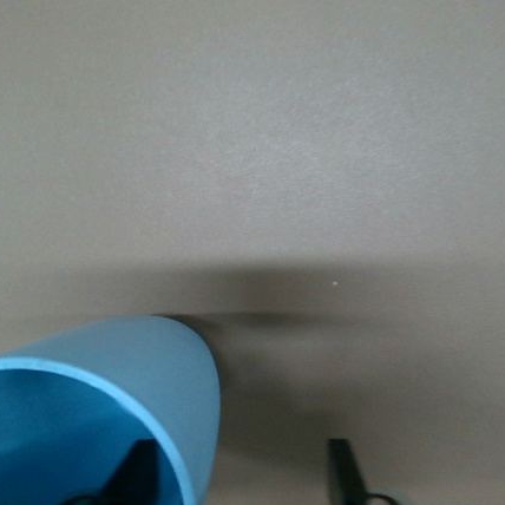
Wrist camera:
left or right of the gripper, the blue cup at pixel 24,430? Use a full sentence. To bring the tool in line with the blue cup at pixel 24,430, nudge it left.
